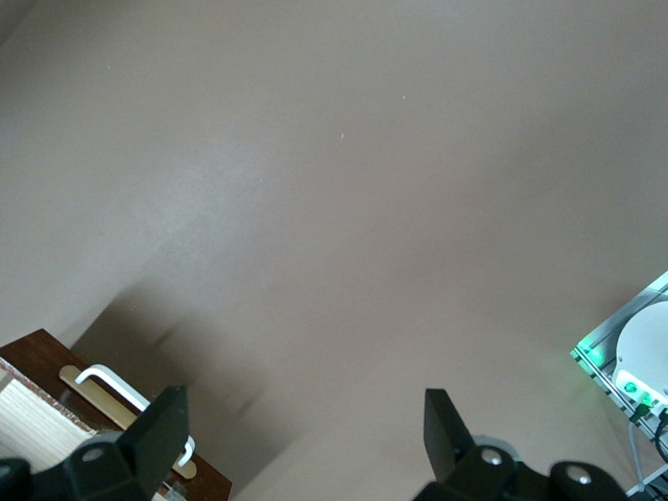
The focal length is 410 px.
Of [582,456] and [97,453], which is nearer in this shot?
[97,453]

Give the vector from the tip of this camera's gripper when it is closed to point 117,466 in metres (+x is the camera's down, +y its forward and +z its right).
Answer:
(-0.005, -0.062, -0.045)

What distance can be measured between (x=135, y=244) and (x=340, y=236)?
0.322 m

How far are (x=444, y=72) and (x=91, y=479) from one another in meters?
0.617

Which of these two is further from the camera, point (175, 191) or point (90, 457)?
point (175, 191)

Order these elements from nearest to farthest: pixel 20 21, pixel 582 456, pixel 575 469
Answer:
pixel 575 469
pixel 20 21
pixel 582 456

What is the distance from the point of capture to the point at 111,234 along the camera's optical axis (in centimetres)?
62.8

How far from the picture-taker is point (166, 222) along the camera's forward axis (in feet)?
2.045

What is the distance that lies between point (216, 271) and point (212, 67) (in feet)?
1.003

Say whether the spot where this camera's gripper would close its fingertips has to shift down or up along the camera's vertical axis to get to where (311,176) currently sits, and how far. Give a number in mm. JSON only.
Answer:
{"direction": "up", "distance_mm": 173}

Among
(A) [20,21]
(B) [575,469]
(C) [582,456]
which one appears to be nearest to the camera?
(B) [575,469]

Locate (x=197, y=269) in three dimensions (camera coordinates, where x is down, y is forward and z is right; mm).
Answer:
(28, 634, -218)

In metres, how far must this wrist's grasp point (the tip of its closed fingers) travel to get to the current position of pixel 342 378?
0.513

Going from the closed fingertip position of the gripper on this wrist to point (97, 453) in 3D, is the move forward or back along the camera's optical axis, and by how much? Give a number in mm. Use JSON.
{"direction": "back", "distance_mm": 57}

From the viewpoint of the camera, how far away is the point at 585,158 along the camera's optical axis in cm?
59.9

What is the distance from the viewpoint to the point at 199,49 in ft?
1.924

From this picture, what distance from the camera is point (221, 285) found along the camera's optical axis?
0.637 metres

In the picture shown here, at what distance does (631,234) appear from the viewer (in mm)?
618

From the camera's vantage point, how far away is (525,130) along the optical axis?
23.37 inches

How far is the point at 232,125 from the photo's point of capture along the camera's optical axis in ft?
1.972

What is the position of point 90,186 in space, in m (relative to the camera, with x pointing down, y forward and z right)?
(-0.102, 0.619, -0.380)

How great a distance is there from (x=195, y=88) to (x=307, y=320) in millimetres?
391

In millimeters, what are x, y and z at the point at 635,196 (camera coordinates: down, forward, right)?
(-84, 609, 454)

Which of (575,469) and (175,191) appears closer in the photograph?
(575,469)

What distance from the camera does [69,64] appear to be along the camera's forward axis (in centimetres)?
59.6

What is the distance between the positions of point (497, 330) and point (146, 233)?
0.573m

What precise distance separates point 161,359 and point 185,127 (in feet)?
1.222
